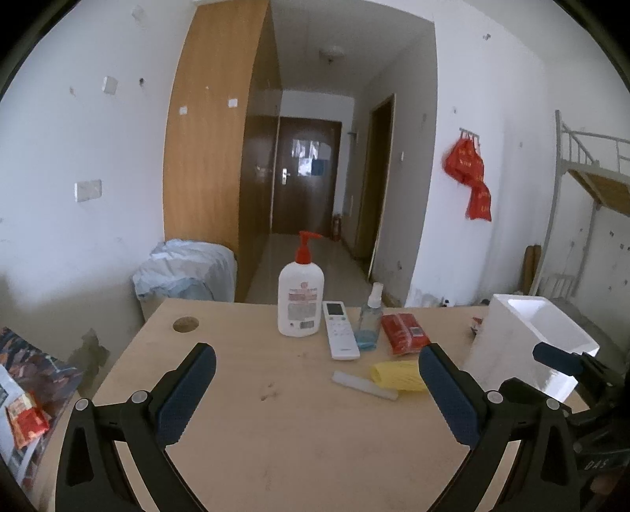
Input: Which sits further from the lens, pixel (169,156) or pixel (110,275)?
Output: Pixel (169,156) is the more distant one.
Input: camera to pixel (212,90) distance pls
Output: Its depth is about 112.4 centimetres.
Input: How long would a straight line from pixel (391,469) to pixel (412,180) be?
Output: About 185.1 centimetres, straight-line.
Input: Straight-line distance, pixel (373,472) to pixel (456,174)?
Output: Somewhere around 170.1 centimetres.
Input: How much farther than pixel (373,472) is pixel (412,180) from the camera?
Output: 145.0 centimetres behind.
